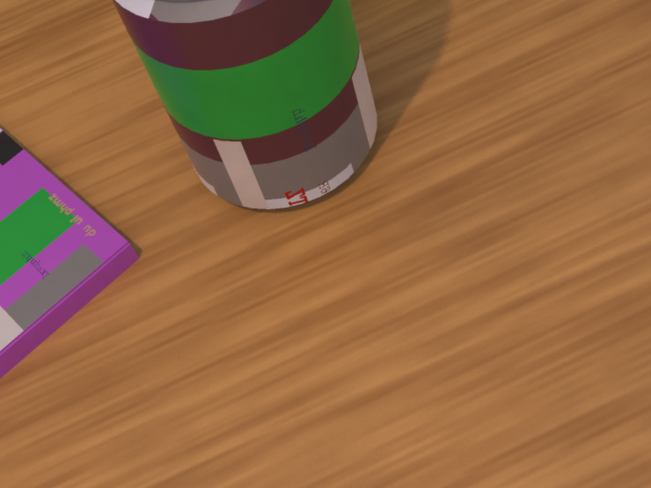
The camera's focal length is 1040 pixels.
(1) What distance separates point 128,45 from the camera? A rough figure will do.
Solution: roughly 508 mm
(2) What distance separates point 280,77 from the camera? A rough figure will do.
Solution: roughly 367 mm
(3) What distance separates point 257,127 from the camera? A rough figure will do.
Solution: roughly 383 mm
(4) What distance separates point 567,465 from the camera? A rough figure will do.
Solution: roughly 346 mm
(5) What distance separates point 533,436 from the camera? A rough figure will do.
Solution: roughly 354 mm
